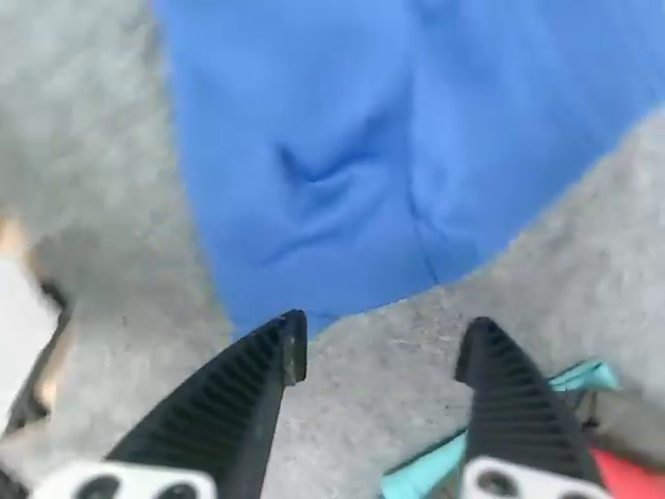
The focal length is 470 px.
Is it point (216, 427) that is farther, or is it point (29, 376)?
point (29, 376)

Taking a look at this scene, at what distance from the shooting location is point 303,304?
0.759ft

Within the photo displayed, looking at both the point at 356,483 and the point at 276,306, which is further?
the point at 356,483

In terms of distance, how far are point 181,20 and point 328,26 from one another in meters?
0.056

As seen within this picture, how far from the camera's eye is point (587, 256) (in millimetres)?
240

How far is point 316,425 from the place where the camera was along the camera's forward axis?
0.263 meters

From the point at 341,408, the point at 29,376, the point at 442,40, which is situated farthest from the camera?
the point at 341,408

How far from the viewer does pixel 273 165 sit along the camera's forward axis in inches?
7.97

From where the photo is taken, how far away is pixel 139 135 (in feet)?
0.629

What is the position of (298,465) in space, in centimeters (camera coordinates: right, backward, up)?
(-2.5, -27.3, -12.5)

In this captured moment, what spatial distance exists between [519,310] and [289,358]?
166 mm

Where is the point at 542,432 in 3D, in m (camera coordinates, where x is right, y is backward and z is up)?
(0.037, -0.086, -0.033)

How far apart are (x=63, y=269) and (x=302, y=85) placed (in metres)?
0.133

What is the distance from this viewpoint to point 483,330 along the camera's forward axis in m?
0.123

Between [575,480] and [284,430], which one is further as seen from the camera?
[284,430]

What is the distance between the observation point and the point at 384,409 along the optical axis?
0.866 ft

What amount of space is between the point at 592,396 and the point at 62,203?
0.876 ft

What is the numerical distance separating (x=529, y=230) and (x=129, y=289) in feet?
0.631

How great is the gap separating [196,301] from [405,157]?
0.390 feet

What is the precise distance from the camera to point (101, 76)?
18.1cm

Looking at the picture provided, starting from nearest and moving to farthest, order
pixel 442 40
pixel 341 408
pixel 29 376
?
pixel 442 40 < pixel 29 376 < pixel 341 408

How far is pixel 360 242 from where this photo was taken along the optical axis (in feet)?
0.728

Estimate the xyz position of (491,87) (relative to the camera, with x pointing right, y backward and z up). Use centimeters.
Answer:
(6.4, -20.0, 6.9)
